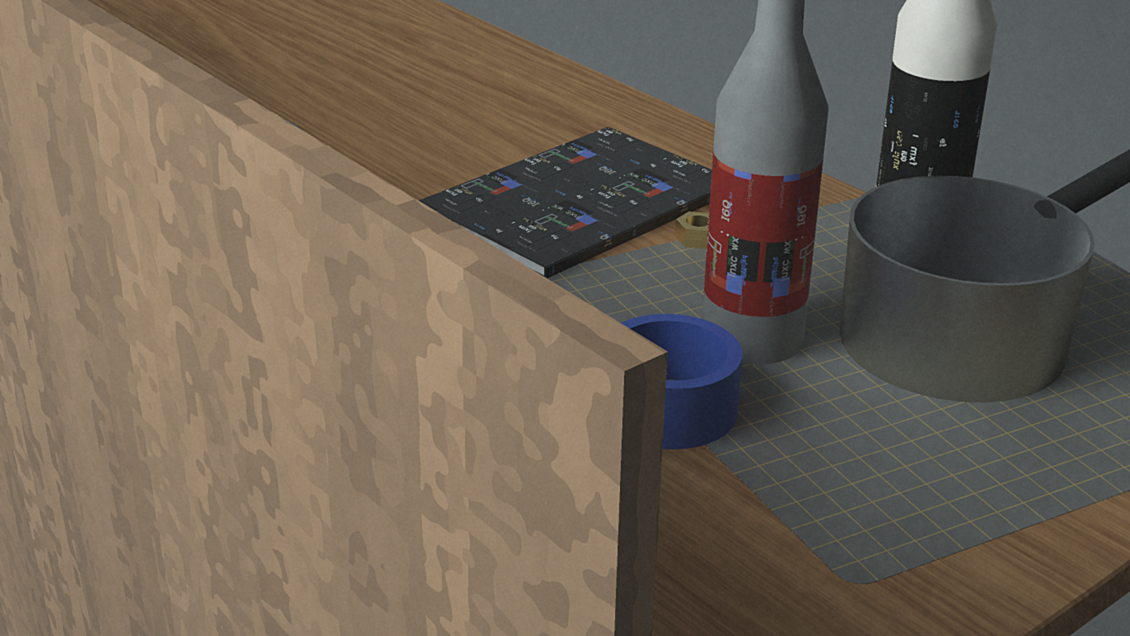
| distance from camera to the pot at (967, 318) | 103.0 cm |
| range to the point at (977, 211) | 116.6 cm |
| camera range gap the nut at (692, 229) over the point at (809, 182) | 20.8 cm |
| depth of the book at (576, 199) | 130.8 cm |
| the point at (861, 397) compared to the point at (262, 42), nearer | the point at (861, 397) |
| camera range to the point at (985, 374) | 105.3 cm |
